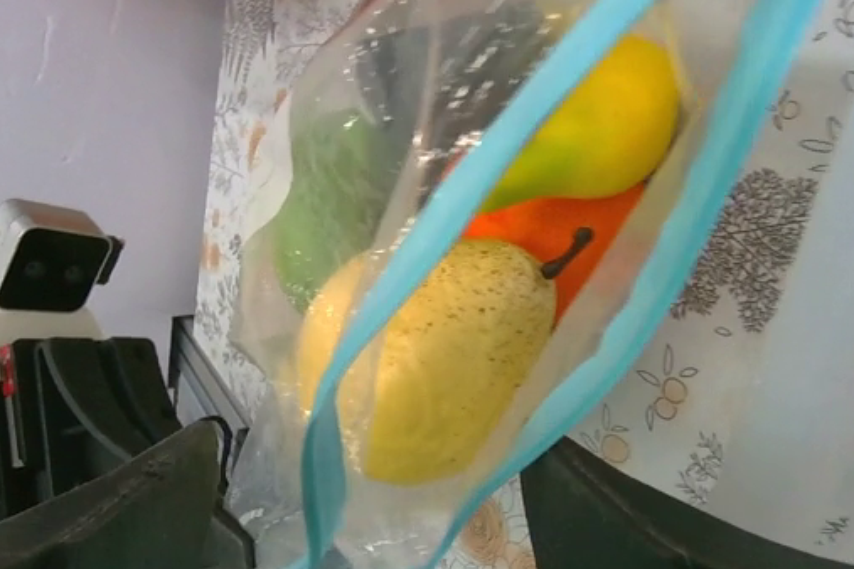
Q: The yellow-green fruit seen at x=602, y=108, relative to the gripper: left side or right side? Tell me briefly.
A: From what I can see, right.
Q: Depth reading at the yellow lemon seen at x=423, y=386? Tell me briefly.
A: Around 17.5 centimeters.
Q: How far forward is the yellow-green fruit seen at x=602, y=108, measured from the fingertips along where the gripper points? Tell me briefly.
A: Still 8.5 centimeters.
Q: Should the hand be moved left or right to match up with the yellow lemon seen at x=423, y=386? Tell me briefly.
A: Going by the photo, right.
